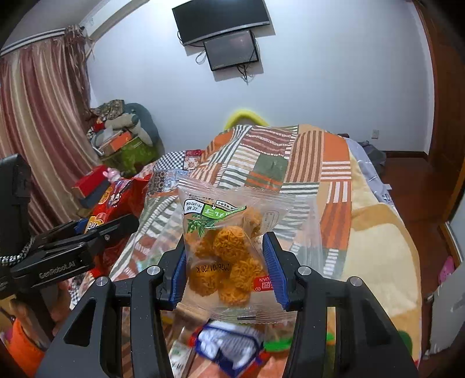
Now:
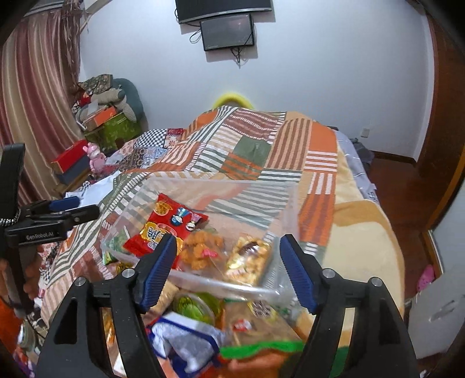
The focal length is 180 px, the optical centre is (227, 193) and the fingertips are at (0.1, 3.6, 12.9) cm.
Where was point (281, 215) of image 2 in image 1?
[304, 226]
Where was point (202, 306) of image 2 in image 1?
[243, 312]
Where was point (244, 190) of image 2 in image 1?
[268, 206]
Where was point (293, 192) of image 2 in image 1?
[313, 203]
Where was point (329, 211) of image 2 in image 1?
[347, 217]
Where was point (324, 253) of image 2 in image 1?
[345, 257]
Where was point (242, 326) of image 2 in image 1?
[280, 323]
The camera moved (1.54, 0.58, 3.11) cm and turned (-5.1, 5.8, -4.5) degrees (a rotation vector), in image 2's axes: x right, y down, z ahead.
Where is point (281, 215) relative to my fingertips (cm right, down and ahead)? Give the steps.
In image 1: (304, 226)
Lens distortion: small
Corrected for the turn = (304, 226) rotated by (5.1, -5.8, 4.5) degrees = (280, 214)
Shift in x = 280 − 281 = -1 px, too small to triangulate
Depth ≈ 28.4 cm
Right of the camera ≈ 8.9 cm
Down from the camera ≈ 3.7 cm
From the fingertips = (right, down, depth) − fingertips = (8.9, 3.7, 28.4) − (0.1, 3.6, 12.9) = (8.8, 0.1, 15.5) cm
If I closed now, would that point be between the fingertips? no
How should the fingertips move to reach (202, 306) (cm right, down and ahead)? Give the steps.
In image 1: (243, 312)
Lens distortion: too large to triangulate
Depth ≈ 16.1 cm
Right of the camera ≈ -2.6 cm
Down from the camera ≈ 12.0 cm
From the fingertips = (right, down, depth) − fingertips = (-2.6, 12.0, 16.1) − (0.1, 3.6, 12.9) = (-2.7, 8.4, 3.2) cm
If I closed now, would that point be between the fingertips? no
